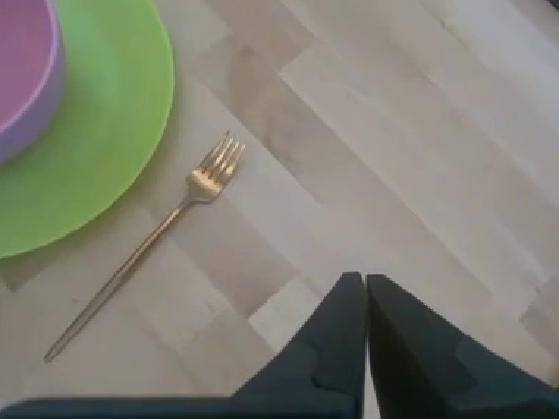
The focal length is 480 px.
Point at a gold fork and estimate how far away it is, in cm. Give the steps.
Pixel: (210, 175)
Edge pixels: (44, 361), (240, 144)
Size in pixels = √((240 − 44)² + (361 − 144)²) = 292 px
Actual size ≈ 19.0 cm
Distance = focal length × actual size / size in pixels = 480 × 19.0 / 292 = 31.2 cm
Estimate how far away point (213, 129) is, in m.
0.350
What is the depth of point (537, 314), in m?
0.357
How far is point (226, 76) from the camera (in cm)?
36.1
